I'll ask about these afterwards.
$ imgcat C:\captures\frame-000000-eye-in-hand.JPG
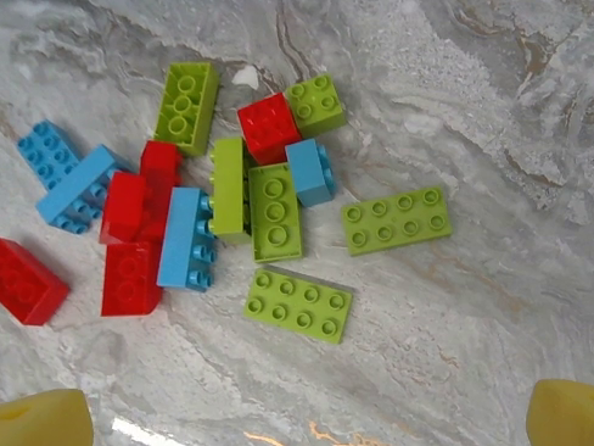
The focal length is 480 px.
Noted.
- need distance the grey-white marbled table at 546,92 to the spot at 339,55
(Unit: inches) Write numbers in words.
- Six inches
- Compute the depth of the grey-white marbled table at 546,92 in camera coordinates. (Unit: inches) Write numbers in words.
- Twelve inches
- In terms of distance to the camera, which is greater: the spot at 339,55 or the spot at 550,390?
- The spot at 339,55
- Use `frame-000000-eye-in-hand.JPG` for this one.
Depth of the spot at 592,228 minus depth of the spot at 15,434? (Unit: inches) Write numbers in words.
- Eight inches
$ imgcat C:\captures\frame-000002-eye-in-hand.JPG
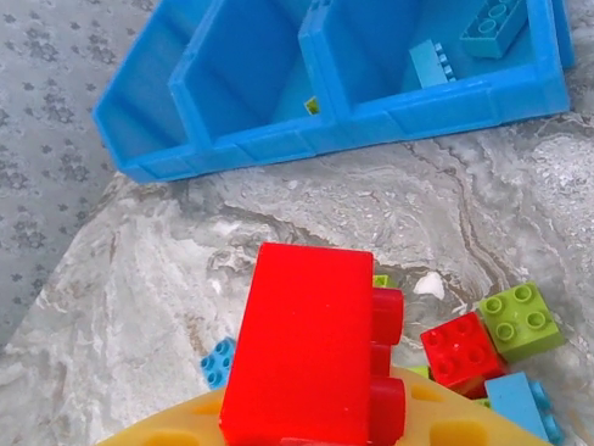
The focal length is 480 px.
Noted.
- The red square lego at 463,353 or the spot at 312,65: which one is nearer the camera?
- The red square lego at 463,353
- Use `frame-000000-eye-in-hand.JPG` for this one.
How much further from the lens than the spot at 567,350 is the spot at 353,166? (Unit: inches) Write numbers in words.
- Two inches
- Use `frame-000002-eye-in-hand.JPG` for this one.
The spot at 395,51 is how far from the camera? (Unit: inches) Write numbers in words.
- Sixteen inches
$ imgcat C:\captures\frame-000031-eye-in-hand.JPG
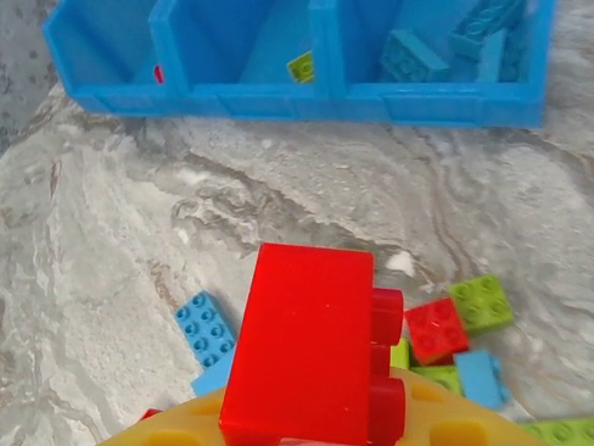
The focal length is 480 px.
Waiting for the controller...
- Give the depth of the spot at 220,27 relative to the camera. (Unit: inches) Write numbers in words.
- Eighteen inches
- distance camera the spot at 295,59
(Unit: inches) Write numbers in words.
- Eighteen inches
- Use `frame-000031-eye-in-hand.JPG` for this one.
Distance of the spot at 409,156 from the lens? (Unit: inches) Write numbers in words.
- Fifteen inches
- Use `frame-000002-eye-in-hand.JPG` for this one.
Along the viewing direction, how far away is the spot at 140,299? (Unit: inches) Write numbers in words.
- Nineteen inches
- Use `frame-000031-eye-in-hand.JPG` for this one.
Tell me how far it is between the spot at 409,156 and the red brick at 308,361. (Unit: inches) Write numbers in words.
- Fourteen inches
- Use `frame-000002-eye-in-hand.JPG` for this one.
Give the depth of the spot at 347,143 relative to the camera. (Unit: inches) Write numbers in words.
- Fifteen inches
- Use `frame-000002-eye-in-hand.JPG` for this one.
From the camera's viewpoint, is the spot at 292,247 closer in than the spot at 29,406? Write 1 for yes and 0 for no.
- 1
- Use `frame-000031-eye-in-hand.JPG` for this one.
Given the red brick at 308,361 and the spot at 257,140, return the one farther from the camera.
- The spot at 257,140
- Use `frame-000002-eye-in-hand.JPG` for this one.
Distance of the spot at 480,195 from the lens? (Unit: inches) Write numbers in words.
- Thirteen inches
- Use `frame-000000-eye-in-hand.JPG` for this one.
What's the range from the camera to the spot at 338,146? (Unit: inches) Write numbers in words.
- Thirteen inches
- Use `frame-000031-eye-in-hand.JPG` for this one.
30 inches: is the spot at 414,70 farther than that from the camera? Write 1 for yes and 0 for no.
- 0
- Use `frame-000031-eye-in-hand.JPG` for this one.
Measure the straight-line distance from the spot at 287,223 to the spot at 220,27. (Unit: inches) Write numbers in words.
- Eight inches
